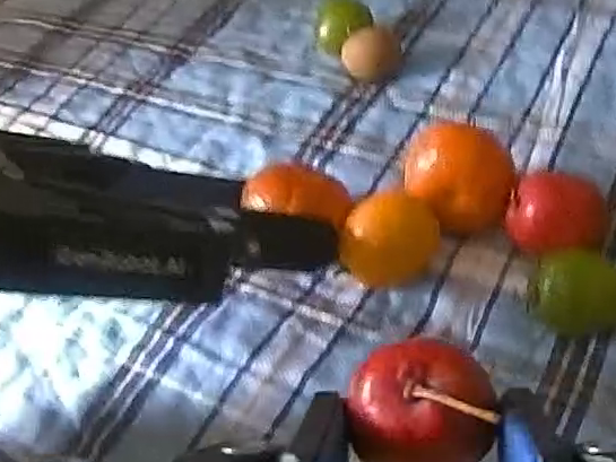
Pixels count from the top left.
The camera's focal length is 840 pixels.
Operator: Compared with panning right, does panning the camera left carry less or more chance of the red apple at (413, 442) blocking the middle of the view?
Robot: less
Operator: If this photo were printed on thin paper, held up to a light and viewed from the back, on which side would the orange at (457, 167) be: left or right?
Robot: left
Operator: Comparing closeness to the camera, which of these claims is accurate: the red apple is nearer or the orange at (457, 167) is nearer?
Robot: the red apple is nearer
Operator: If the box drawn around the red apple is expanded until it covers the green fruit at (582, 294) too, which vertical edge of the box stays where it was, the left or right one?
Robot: left
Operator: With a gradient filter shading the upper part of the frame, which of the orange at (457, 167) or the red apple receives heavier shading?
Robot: the orange
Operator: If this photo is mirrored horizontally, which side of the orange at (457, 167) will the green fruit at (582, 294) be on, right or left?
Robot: left
